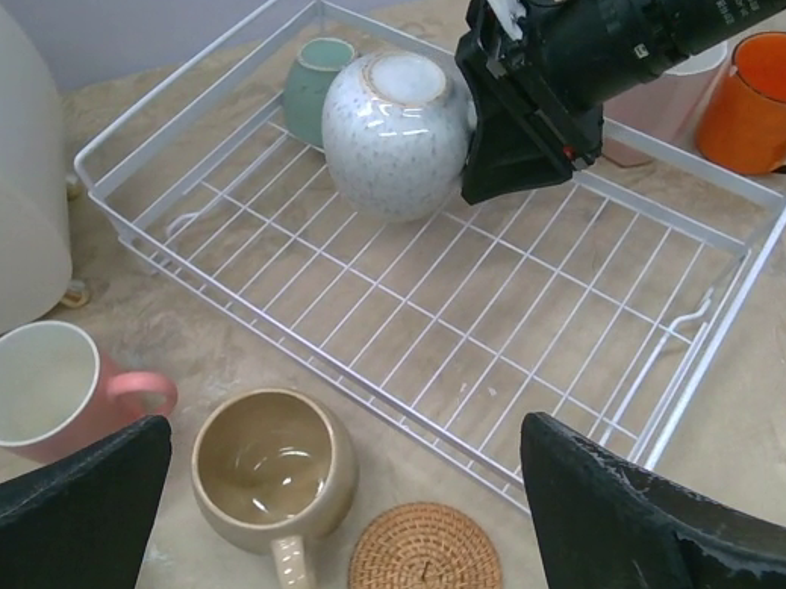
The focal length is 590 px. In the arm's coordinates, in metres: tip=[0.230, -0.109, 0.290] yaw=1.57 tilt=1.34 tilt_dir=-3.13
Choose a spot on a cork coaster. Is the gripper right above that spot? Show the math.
Cork coaster: at (424, 568)
Going straight down, the gripper lands at: (391, 568)
Error right in the picture ≈ 0.022 m
Error up in the picture ≈ -0.001 m
Picture right, in the arm's axes = (cos(yaw), sin(yaw)) = (cos(1.57), sin(1.57)) = (0.001, 1.000)
Picture up, in the arm's axes = (-sin(yaw), cos(yaw)) = (-1.000, 0.001)
Move = error right × picture right + error up × picture up = 0.022 × (0.001, 1.000) + (-0.001) × (-1.000, 0.001) = (0.001, 0.022) m
Goal = tip + move = (0.230, -0.109) + (0.001, 0.022) = (0.231, -0.087) m
Distance to move = √(0.001² + 0.022²) = 0.022 m
Lined up (within 0.02 m)? 0.022 ≥ 0.02, so no
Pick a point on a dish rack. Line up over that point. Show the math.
Dish rack: at (579, 300)
Going straight down, the gripper lands at: (391, 568)
Error right in the picture ≈ 0.156 m
Error up in the picture ≈ 0.201 m
Picture right, in the arm's axes = (cos(yaw), sin(yaw)) = (cos(1.57), sin(1.57)) = (0.001, 1.000)
Picture up, in the arm's axes = (-sin(yaw), cos(yaw)) = (-1.000, 0.001)
Move = error right × picture right + error up × picture up = 0.156 × (0.001, 1.000) + 0.201 × (-1.000, 0.001) = (-0.201, 0.156) m
Goal = tip + move = (0.230, -0.109) + (-0.201, 0.156) = (0.029, 0.047) m
Distance to move = √((-0.201)² + 0.156²) = 0.254 m
Lined up before the move (within 0.02 m)? 0.254 ≥ 0.02, so no
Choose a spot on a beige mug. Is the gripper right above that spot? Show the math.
Beige mug: at (273, 459)
Going straight down, the gripper lands at: (391, 568)
Error right in the picture ≈ -0.077 m
Error up in the picture ≈ 0.066 m
Picture right, in the arm's axes = (cos(yaw), sin(yaw)) = (cos(1.57), sin(1.57)) = (0.001, 1.000)
Picture up, in the arm's axes = (-sin(yaw), cos(yaw)) = (-1.000, 0.001)
Move = error right × picture right + error up × picture up = -0.077 × (0.001, 1.000) + 0.066 × (-1.000, 0.001) = (-0.066, -0.077) m
Goal = tip + move = (0.230, -0.109) + (-0.066, -0.077) = (0.164, -0.186) m
Distance to move = √((-0.066)² + (-0.077)²) = 0.101 m
Lined up (within 0.02 m)? 0.101 ≥ 0.02, so no
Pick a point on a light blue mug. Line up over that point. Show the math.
Light blue mug: at (324, 56)
Going straight down, the gripper lands at: (391, 568)
Error right in the picture ≈ -0.042 m
Error up in the picture ≈ 0.369 m
Picture right, in the arm's axes = (cos(yaw), sin(yaw)) = (cos(1.57), sin(1.57)) = (0.001, 1.000)
Picture up, in the arm's axes = (-sin(yaw), cos(yaw)) = (-1.000, 0.001)
Move = error right × picture right + error up × picture up = -0.042 × (0.001, 1.000) + 0.369 × (-1.000, 0.001) = (-0.369, -0.042) m
Goal = tip + move = (0.230, -0.109) + (-0.369, -0.042) = (-0.139, -0.151) m
Distance to move = √((-0.369)² + (-0.042)²) = 0.371 m
Lined up before the move (within 0.02 m)? 0.371 ≥ 0.02, so no
